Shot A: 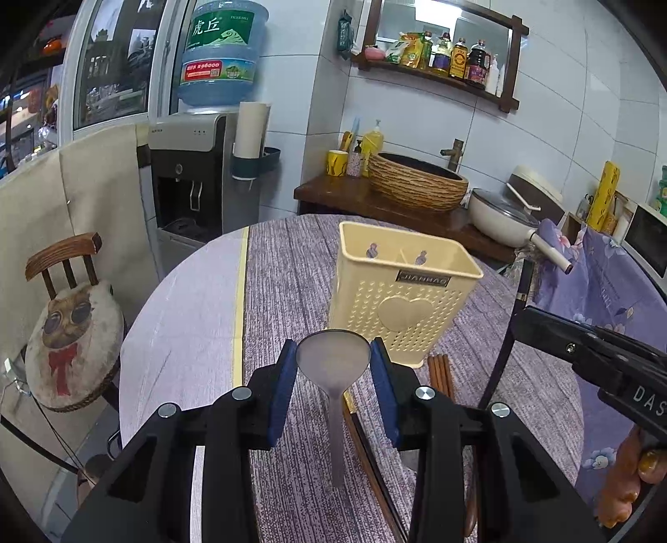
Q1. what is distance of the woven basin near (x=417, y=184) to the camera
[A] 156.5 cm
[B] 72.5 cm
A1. B

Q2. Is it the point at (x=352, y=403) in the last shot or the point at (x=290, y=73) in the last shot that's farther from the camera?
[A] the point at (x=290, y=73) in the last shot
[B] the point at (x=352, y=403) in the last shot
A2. A

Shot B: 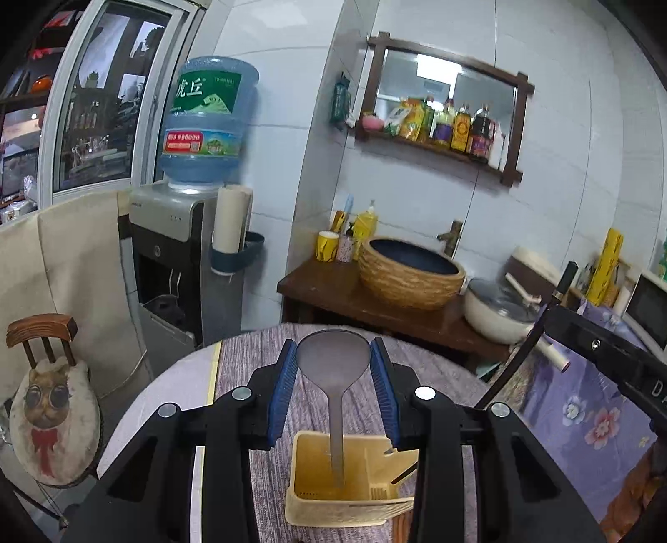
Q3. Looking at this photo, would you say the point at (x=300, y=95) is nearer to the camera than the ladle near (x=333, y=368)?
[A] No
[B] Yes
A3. A

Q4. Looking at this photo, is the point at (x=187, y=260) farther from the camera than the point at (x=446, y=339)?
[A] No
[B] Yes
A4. A

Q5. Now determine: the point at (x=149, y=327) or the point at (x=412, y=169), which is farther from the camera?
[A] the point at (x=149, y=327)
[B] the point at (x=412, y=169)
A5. B

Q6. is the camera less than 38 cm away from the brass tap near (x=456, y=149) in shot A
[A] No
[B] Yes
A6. A

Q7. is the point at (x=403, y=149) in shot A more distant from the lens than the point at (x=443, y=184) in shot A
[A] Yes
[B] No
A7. A

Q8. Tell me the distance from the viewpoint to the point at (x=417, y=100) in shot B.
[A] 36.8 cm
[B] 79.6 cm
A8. B

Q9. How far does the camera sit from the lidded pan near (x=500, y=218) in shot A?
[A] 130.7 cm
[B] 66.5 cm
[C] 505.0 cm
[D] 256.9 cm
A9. B

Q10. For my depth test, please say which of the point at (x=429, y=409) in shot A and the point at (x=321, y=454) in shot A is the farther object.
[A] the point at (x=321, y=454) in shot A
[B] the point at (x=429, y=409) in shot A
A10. A

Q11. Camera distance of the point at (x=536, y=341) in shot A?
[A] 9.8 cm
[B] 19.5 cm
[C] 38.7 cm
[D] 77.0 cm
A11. A

